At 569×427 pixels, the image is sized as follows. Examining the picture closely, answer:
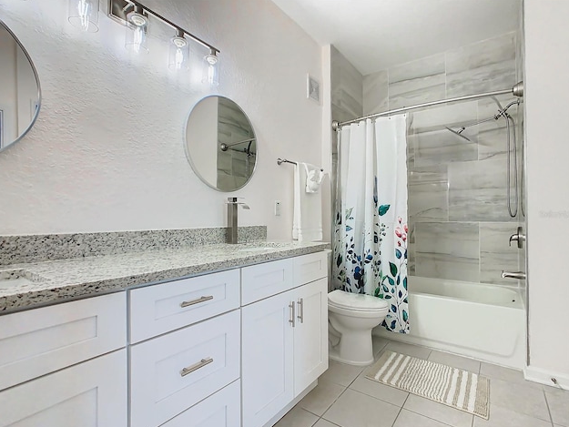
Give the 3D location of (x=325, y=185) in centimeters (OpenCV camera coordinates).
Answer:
(36, -25, 268)

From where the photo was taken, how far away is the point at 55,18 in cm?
111

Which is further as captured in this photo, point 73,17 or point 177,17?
point 177,17

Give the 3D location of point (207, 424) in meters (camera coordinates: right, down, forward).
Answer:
(-0.28, 0.75, 1.07)

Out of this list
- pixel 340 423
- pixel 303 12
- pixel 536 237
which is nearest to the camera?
pixel 340 423

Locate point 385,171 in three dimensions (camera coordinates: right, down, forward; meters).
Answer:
(0.81, -0.34, 2.43)

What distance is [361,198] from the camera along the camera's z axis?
257 centimetres

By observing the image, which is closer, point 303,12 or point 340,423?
point 340,423

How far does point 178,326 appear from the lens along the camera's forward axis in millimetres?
969

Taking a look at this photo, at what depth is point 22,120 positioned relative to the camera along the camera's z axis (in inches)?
40.6

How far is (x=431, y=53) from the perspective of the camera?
2.92m

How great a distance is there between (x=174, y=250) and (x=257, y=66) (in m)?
1.36

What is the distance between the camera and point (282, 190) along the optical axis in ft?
7.29

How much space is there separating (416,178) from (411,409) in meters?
2.13

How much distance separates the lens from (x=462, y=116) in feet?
9.42

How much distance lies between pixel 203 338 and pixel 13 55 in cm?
116

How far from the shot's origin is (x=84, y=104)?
1.19 meters

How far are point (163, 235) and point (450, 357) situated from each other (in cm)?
218

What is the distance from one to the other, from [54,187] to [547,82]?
8.77ft

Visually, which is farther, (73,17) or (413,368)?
(413,368)

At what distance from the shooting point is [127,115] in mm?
1324

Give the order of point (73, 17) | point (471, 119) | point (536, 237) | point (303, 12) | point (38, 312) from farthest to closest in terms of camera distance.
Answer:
1. point (471, 119)
2. point (303, 12)
3. point (536, 237)
4. point (73, 17)
5. point (38, 312)

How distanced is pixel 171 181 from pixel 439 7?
2.31 meters
